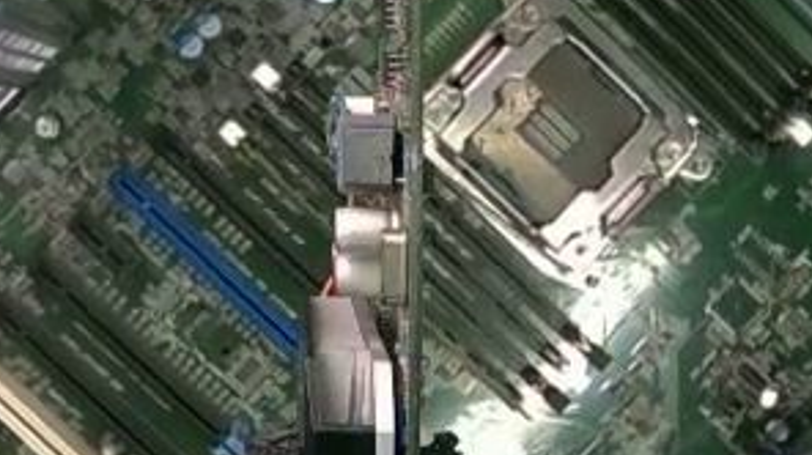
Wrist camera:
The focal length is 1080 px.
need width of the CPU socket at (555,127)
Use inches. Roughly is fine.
Roughly 3in

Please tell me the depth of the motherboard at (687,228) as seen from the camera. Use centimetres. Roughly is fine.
Roughly 38cm

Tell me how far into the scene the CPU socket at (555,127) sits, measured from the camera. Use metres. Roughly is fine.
Roughly 0.38m

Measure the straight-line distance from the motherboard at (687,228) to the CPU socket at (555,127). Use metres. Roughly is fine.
Roughly 0.06m

